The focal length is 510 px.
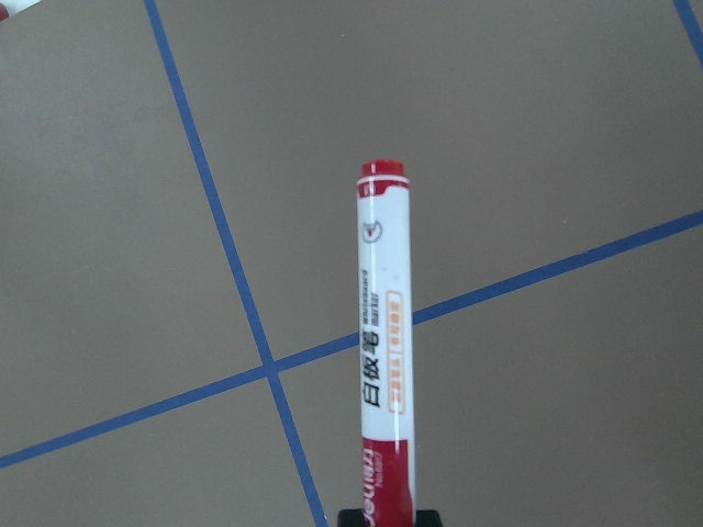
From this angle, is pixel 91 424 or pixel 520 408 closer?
pixel 520 408

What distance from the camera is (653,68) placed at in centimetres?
38.8

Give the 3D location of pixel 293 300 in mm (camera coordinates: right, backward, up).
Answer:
(-49, -431, -29)

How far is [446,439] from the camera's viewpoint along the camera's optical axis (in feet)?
1.330

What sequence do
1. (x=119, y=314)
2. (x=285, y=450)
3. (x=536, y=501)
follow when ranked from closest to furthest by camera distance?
(x=536, y=501) → (x=285, y=450) → (x=119, y=314)

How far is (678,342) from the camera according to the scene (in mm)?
378

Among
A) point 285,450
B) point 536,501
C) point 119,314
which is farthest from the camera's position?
point 119,314

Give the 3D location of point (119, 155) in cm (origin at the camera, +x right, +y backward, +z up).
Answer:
(-21.1, -46.4, 10.0)

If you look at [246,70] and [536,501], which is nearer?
[536,501]

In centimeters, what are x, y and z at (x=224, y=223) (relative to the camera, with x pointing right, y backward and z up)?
(-11.0, -44.3, 3.7)

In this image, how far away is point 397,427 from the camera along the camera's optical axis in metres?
0.131

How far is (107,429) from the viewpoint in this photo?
0.456 metres

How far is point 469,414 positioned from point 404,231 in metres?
0.306

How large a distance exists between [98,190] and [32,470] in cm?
26.6

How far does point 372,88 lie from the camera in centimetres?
42.5

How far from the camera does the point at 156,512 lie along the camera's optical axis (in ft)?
1.462

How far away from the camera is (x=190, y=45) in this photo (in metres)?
0.456

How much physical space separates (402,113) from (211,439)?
1.051 feet

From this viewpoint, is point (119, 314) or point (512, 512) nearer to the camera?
point (512, 512)

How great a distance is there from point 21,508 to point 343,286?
367mm

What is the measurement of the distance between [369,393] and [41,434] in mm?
459

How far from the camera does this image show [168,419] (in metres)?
0.446

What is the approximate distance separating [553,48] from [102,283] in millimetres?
432
